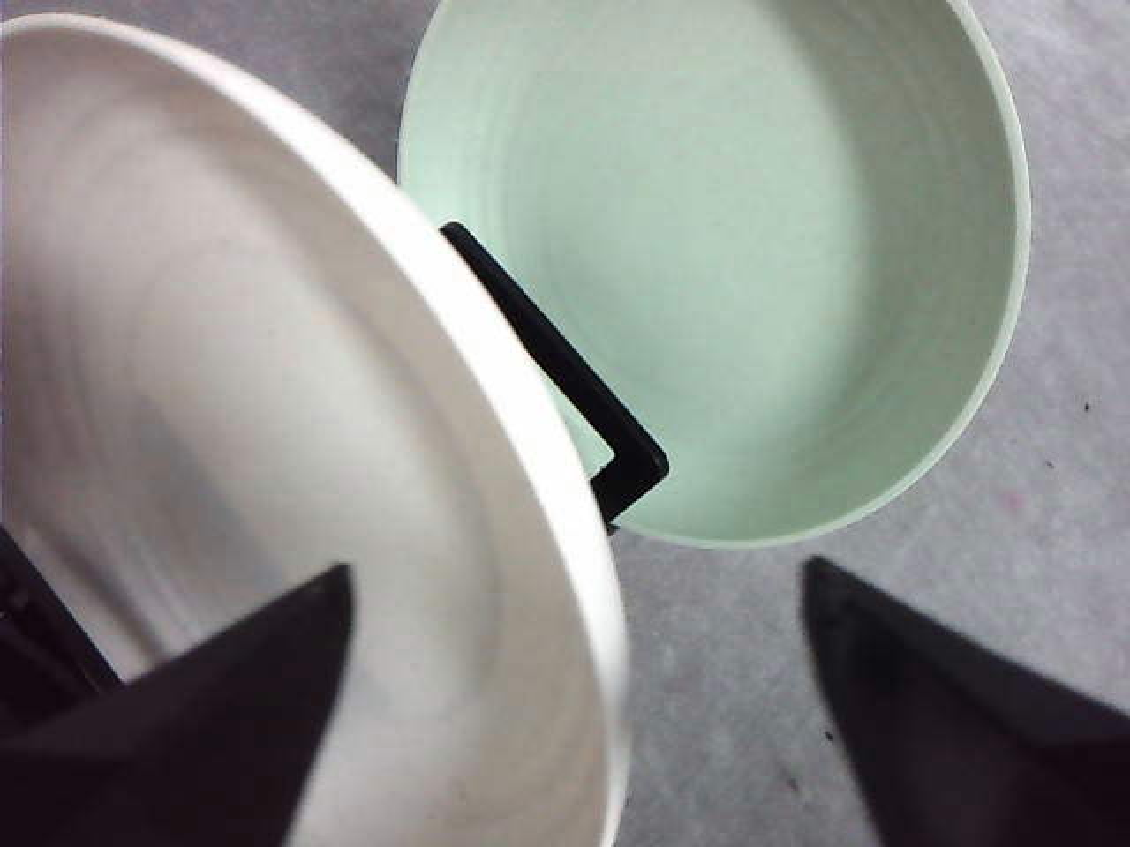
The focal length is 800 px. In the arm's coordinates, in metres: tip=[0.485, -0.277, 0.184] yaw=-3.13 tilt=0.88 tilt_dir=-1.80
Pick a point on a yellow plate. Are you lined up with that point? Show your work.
Yellow plate: at (355, 532)
Going straight down, the gripper lands at: (577, 586)
Offset right in the image ~ -0.036 m
Offset up in the image ~ 0.017 m
Image right, in the arm's axes = (cos(yaw), sin(yaw)) = (cos(-3.13), sin(-3.13)) = (-1.000, -0.012)
Image up, in the arm's axes = (-sin(yaw), cos(yaw)) = (0.012, -1.000)
Move = offset right * image right + offset up * image up = -0.036 * (-1.000, -0.012) + 0.017 * (0.012, -1.000) = (0.036, -0.017) m
Target = tip + move = (0.485, -0.277) + (0.036, -0.017) = (0.521, -0.294) m
Distance to move = sqrt(0.036**2 + (-0.017)**2) = 0.040 m
Lined up (within 0.02 m)? 0.040 >= 0.02, so no
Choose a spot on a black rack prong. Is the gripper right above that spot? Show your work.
Black rack prong: at (565, 378)
Going straight down, the gripper lands at: (577, 586)
Offset right in the image ~ 0.021 m
Offset up in the image ~ 0.093 m
Image right, in the arm's axes = (cos(yaw), sin(yaw)) = (cos(-3.13), sin(-3.13)) = (-1.000, -0.012)
Image up, in the arm's axes = (-sin(yaw), cos(yaw)) = (0.012, -1.000)
Move = offset right * image right + offset up * image up = 0.021 * (-1.000, -0.012) + 0.093 * (0.012, -1.000) = (-0.020, -0.093) m
Target = tip + move = (0.485, -0.277) + (-0.020, -0.093) = (0.465, -0.370) m
Distance to move = sqrt((-0.020)**2 + (-0.093)**2) = 0.095 m
Lined up (within 0.02 m)? 0.095 >= 0.02, so no
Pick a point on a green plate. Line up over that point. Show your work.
Green plate: at (742, 247)
Going straight down, the gripper lands at: (577, 586)
Offset right in the image ~ 0.065 m
Offset up in the image ~ 0.122 m
Image right, in the arm's axes = (cos(yaw), sin(yaw)) = (cos(-3.13), sin(-3.13)) = (-1.000, -0.012)
Image up, in the arm's axes = (-sin(yaw), cos(yaw)) = (0.012, -1.000)
Move = offset right * image right + offset up * image up = 0.065 * (-1.000, -0.012) + 0.122 * (0.012, -1.000) = (-0.064, -0.123) m
Target = tip + move = (0.485, -0.277) + (-0.064, -0.123) = (0.421, -0.400) m
Distance to move = sqrt((-0.064)**2 + (-0.123)**2) = 0.139 m
Lined up before moving (within 0.02 m)? 0.139 >= 0.02, so no
